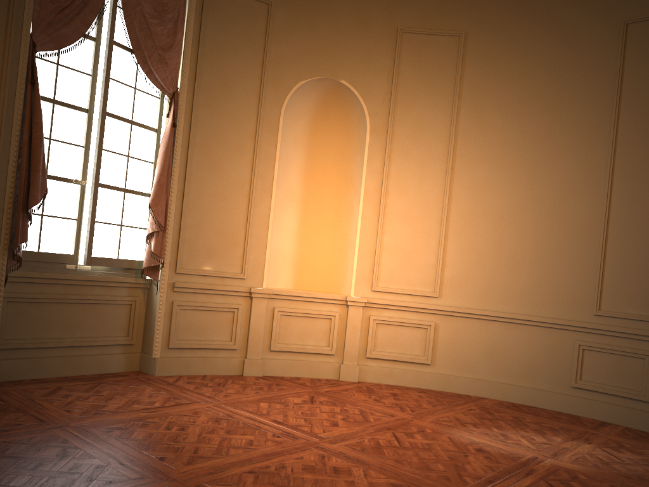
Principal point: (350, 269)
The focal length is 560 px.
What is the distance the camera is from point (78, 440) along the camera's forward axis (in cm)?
330

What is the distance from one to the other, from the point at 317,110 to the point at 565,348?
3613mm

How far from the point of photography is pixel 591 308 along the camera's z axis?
5.36 meters

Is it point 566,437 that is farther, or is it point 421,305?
point 421,305

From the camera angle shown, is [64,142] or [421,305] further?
[421,305]

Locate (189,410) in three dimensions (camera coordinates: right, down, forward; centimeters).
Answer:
(-120, 105, 417)

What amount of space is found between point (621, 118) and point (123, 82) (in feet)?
15.1

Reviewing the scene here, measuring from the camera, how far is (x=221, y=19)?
5.43 meters

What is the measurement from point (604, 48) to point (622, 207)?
1.56m

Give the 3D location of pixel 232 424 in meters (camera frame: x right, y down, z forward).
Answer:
(-0.82, 1.08, 3.93)

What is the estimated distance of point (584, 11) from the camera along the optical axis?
555 centimetres

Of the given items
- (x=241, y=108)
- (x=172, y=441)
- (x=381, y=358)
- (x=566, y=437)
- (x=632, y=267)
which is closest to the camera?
(x=172, y=441)

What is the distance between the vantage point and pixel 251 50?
18.4 ft

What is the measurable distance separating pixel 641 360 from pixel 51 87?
559 cm

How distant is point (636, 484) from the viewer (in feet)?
11.5

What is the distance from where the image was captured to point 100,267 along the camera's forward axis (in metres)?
5.03

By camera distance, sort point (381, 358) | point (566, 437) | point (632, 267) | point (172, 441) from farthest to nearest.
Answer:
point (381, 358), point (632, 267), point (566, 437), point (172, 441)

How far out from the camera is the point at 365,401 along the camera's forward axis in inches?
198

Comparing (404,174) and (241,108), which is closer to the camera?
(241,108)

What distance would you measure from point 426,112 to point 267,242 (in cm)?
218

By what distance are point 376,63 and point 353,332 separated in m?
2.87

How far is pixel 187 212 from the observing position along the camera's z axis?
5.34 meters

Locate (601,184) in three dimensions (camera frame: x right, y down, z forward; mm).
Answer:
(2402, -815, 5372)
